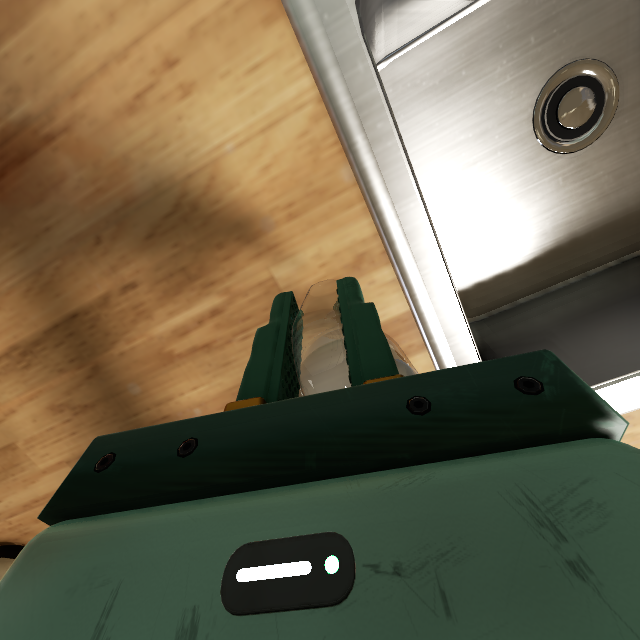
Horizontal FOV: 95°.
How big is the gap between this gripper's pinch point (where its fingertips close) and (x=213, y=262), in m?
0.128

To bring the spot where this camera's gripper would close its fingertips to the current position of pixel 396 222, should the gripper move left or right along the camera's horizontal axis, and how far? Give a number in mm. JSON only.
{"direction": "right", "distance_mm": 58}

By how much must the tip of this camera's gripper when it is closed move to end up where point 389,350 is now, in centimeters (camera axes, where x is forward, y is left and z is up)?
(-6.0, -2.3, -2.0)

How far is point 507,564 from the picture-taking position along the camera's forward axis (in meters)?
0.035

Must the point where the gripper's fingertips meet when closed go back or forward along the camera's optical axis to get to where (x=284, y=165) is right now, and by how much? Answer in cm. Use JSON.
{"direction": "forward", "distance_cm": 5.9}

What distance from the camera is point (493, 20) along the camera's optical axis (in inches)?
12.13

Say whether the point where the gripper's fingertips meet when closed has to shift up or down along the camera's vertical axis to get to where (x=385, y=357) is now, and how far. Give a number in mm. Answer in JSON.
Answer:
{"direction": "down", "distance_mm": 21}

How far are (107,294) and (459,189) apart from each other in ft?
1.323

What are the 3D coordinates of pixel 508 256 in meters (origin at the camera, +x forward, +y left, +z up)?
(0.388, -0.253, 0.085)

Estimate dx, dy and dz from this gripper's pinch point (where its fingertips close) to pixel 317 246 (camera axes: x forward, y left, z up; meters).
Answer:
(0.078, 0.001, 0.049)

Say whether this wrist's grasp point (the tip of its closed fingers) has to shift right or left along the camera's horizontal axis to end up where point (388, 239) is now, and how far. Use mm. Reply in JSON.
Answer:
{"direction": "right", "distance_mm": 53}

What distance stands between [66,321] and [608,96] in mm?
611

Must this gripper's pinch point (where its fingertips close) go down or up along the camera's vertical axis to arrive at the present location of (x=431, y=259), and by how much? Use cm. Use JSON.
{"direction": "up", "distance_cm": 3.8}

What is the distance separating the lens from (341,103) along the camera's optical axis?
194mm

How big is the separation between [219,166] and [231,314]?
0.379 ft

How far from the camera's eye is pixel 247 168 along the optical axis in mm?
213

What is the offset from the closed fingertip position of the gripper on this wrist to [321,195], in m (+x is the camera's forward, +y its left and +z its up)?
(0.065, -0.002, 0.084)

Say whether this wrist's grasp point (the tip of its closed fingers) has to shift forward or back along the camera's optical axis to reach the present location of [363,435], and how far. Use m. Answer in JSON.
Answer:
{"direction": "back", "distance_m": 0.097}

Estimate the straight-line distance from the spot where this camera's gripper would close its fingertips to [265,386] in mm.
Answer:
70

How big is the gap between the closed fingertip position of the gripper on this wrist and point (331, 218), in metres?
0.098
